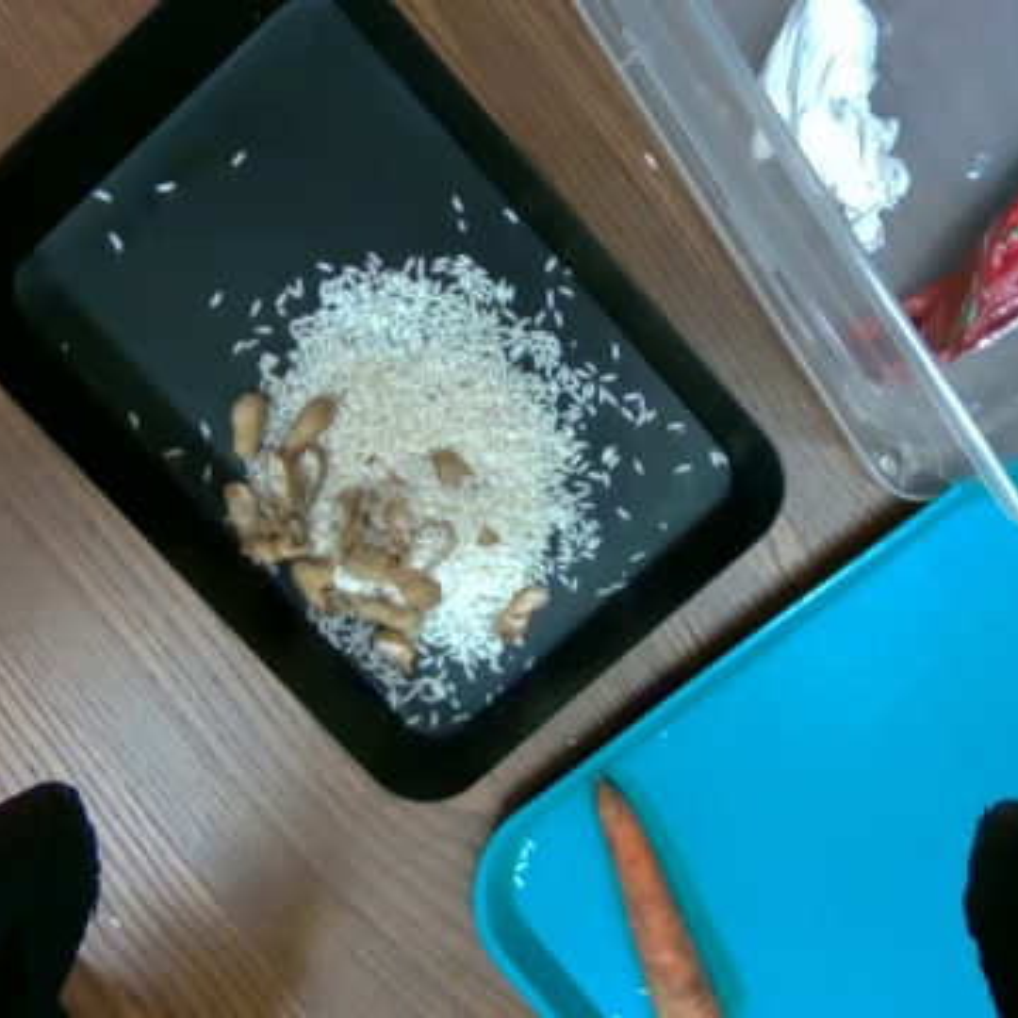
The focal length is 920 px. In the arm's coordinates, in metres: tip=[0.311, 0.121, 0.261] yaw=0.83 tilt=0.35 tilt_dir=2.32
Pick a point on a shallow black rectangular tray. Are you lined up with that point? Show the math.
Shallow black rectangular tray: at (18, 210)
Where the gripper would land: (512, 526)
Error right in the image ≈ -0.180 m
Error up in the image ≈ 0.115 m
Image right, in the arm's axes = (cos(yaw), sin(yaw)) = (cos(0.83), sin(0.83)) = (0.675, 0.738)
Image up, in the arm's axes = (-sin(yaw), cos(yaw)) = (-0.738, 0.675)
Move = error right · image right + error up · image up = -0.180 · (0.675, 0.738) + 0.115 · (-0.738, 0.675) = (-0.206, -0.055) m
Goal = tip + move = (0.311, 0.121) + (-0.206, -0.055) = (0.105, 0.066) m
Length of the move = √((-0.206)² + (-0.055)²) = 0.213 m
Lined up (within 0.02 m)? 0.213 ≥ 0.02, so no
